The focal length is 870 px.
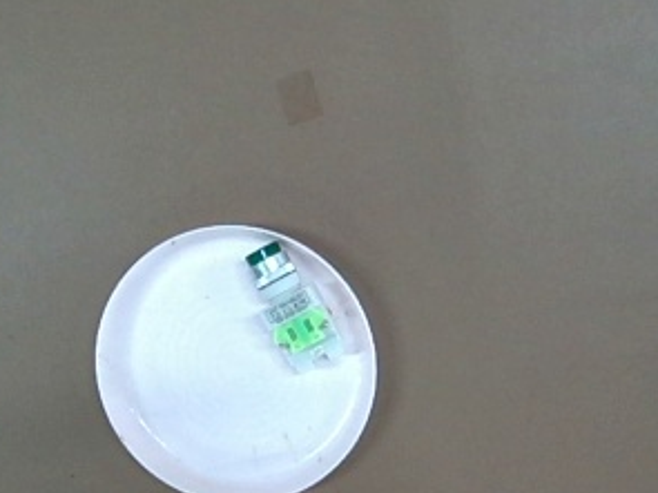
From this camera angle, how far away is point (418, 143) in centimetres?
55.5

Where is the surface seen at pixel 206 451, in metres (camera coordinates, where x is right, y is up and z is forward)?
(-0.083, -0.139, 0.578)

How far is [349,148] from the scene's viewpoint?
560 mm

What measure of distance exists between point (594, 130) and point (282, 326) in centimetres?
22.9

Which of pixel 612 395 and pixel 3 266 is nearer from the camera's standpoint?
pixel 612 395

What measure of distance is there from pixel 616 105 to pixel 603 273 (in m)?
0.103

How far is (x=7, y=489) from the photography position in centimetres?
59.7

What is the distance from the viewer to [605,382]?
1.798 ft

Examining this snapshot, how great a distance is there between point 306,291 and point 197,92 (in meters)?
0.144

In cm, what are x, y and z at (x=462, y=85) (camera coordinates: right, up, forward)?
(8.4, 9.8, 55.1)

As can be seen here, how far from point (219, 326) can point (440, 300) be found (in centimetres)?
14.6

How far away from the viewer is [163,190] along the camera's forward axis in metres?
0.575

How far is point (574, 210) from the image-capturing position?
1.792 ft

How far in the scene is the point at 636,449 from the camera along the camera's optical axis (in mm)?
548

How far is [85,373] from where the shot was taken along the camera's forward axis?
0.587m

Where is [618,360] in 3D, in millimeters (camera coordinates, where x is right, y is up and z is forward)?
(188, -73, 547)

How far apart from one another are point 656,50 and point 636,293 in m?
0.149

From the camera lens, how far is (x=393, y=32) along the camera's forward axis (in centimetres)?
55.4

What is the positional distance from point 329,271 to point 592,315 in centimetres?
17.1

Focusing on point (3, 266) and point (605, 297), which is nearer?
point (605, 297)
